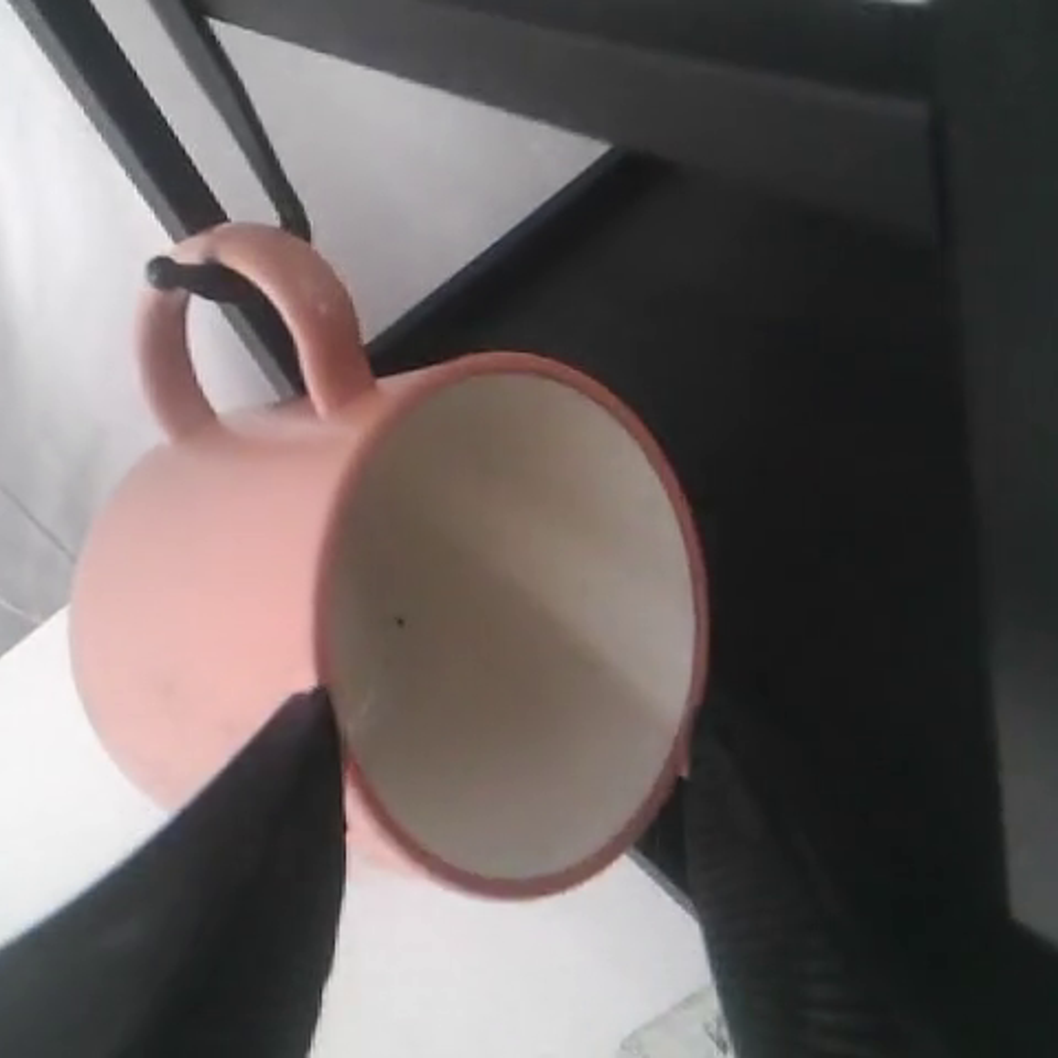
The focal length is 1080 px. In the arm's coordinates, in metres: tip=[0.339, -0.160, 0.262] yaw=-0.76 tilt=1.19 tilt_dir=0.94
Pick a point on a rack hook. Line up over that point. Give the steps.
Rack hook: at (168, 276)
Going straight down, the gripper lands: below the image
Error right in the image: about -0.045 m
Error up in the image: about 0.077 m
Image right, in the arm's axes = (cos(yaw), sin(yaw)) = (cos(-0.76), sin(-0.76)) = (0.725, -0.689)
Image up, in the arm's axes = (-sin(yaw), cos(yaw)) = (0.689, 0.725)
Move = error right * image right + error up * image up = -0.045 * (0.725, -0.689) + 0.077 * (0.689, 0.725) = (0.020, 0.087) m
New position = tip + move = (0.339, -0.160) + (0.020, 0.087) = (0.359, -0.073) m
Length of the move = sqrt(0.020^2 + 0.087^2) = 0.089 m
Lined up before moving (within 0.02 m)? 0.089 >= 0.02, so no
